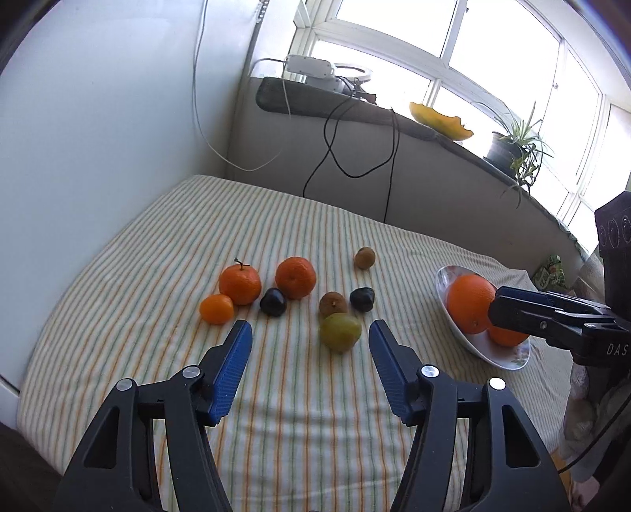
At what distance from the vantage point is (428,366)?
0.074 m

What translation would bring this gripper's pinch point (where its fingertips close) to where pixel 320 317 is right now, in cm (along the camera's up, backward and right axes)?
(-1.8, -9.2, 0.9)

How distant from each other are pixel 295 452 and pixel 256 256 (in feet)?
0.648

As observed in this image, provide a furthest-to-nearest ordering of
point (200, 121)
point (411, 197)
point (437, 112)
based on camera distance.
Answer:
1. point (411, 197)
2. point (437, 112)
3. point (200, 121)

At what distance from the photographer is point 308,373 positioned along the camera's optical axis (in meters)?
0.172

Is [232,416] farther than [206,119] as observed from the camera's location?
No

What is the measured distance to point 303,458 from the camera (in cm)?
11.8

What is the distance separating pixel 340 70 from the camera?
75.3 cm

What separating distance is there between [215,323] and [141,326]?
0.066m

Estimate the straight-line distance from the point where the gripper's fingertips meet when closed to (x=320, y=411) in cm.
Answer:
7.5

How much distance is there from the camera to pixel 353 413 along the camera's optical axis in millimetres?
152

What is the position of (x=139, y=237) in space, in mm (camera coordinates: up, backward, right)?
(28, -231, -202)

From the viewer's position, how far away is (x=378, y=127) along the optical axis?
465mm

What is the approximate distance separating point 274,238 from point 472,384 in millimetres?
261

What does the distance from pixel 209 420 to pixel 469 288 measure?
0.261m

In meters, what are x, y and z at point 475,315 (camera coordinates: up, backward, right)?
(-0.057, -0.205, 0.171)

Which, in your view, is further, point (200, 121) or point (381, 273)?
point (200, 121)

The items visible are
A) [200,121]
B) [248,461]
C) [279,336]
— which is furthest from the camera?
[200,121]

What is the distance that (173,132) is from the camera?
0.276 m

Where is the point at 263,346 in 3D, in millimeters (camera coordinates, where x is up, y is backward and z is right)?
(-68, -182, -38)

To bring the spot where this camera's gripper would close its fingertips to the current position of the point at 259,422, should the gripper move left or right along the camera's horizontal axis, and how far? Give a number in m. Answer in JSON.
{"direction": "left", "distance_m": 0.034}

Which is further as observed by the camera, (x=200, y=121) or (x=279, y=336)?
(x=200, y=121)

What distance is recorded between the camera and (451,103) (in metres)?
0.963

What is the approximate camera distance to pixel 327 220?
0.355 m

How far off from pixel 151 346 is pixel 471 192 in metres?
0.724

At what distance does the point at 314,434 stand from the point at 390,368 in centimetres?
9.6

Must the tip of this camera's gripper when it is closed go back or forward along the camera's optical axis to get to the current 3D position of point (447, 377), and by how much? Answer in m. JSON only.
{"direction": "back", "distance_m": 0.064}
